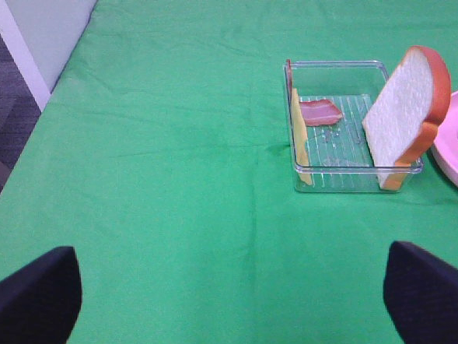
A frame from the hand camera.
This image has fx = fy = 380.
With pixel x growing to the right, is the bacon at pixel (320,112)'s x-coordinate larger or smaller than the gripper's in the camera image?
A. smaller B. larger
B
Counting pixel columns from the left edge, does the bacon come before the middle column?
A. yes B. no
B
